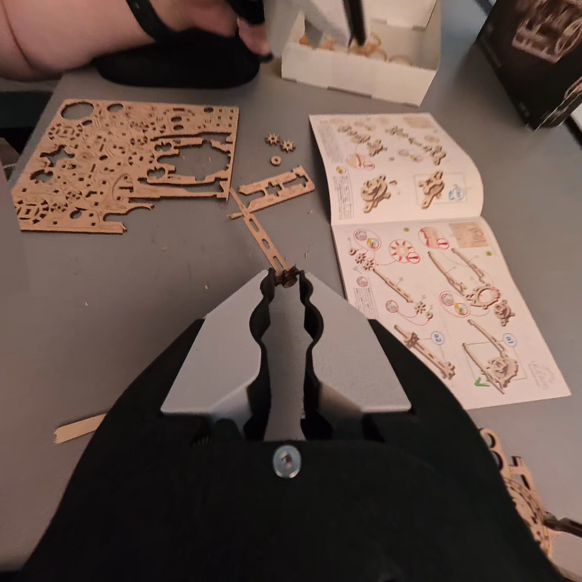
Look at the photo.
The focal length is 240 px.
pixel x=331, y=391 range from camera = 0.068 metres
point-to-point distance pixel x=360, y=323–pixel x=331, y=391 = 0.032 metres
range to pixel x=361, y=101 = 0.285 metres
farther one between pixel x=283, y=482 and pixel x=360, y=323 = pixel x=360, y=323
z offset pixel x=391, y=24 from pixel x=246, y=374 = 0.282 metres
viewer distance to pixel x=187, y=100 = 0.269 metres
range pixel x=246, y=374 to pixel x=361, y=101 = 0.338 metres
